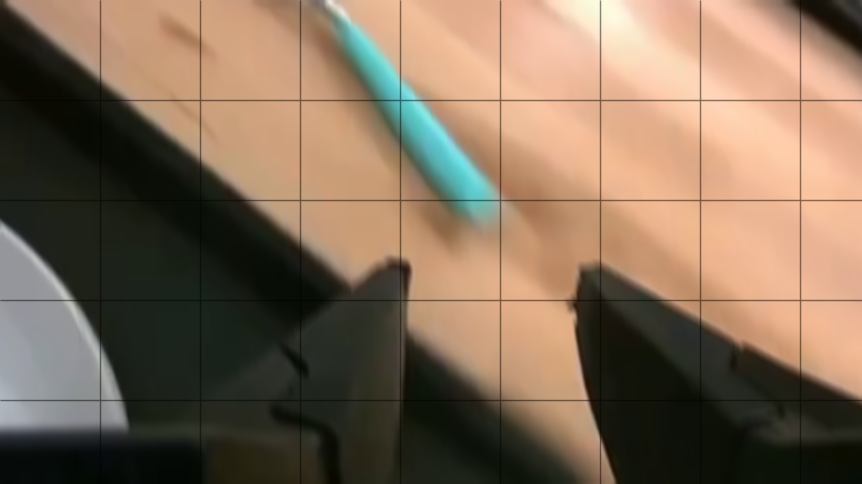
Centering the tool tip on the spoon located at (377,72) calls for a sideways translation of 4.2 centimetres left.
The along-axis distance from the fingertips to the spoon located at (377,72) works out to 20.9 centimetres.
